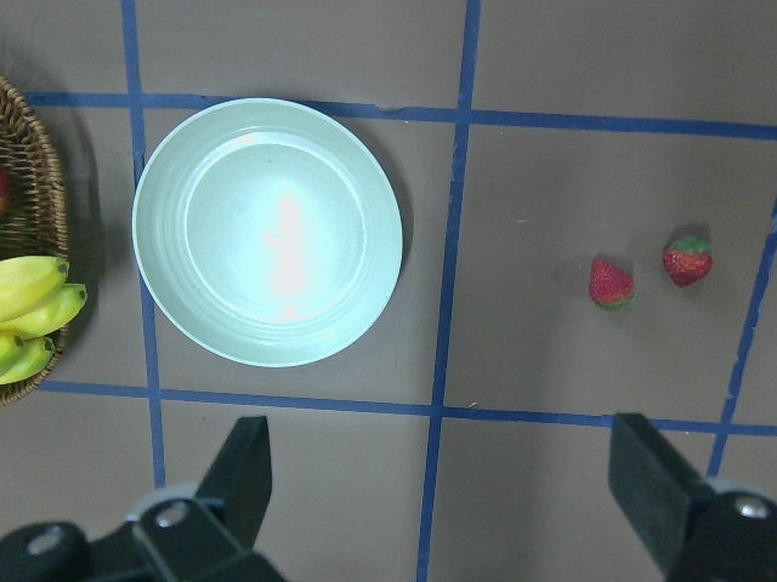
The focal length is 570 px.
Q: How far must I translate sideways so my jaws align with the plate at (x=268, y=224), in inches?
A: 4.5 inches left
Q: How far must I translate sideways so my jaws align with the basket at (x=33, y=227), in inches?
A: 11.6 inches left
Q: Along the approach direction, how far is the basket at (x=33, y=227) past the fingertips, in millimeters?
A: roughly 276 millimeters
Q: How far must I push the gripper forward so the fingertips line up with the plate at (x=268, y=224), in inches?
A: roughly 10.9 inches
